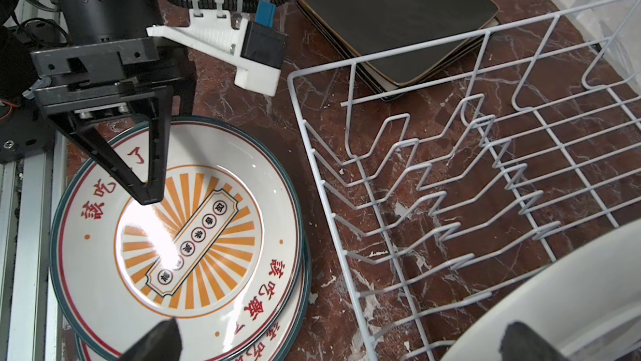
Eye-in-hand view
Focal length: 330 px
1. How far does the hand have to reach forward to get level with the round white plate near column 588, row 293? No need to be exact.
51 millimetres
2. Relative to the gripper, how far over to the left or right is the round white plate near column 588, row 293? No need to be exact.
right 126 millimetres
3. Is the dish rack near column 537, row 168 still farther away than 200 millimetres along the line the tool tip is pointing? True or false?
true
4. Before grasping the dish rack near column 537, row 168, should you move the gripper right? True or false?
true
